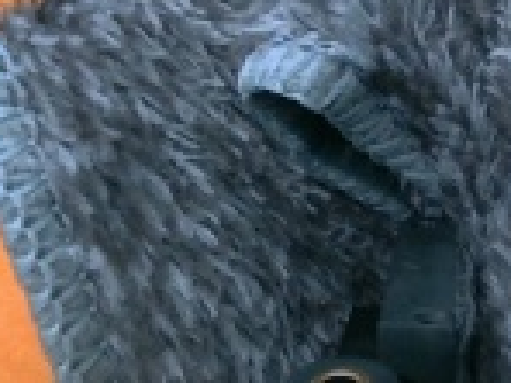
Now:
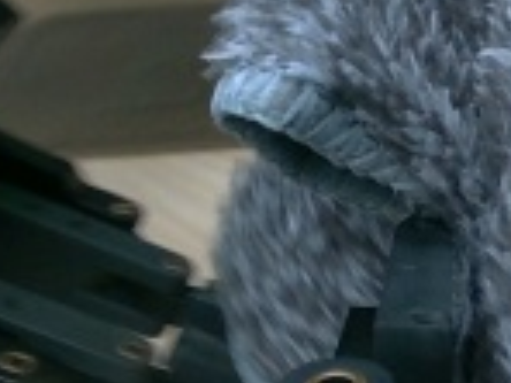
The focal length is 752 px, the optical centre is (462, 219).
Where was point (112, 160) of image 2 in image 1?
out of view
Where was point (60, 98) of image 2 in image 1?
out of view
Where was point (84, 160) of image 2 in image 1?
out of view
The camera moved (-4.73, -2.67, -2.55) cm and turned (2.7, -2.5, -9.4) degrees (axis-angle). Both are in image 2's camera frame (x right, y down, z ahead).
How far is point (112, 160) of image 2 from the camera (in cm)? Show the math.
Match in image 1: out of view, so can't triangulate
Depth ≈ 33.6 cm
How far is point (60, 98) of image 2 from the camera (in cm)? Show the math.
Match in image 1: out of view, so can't triangulate
Depth ≈ 36.9 cm
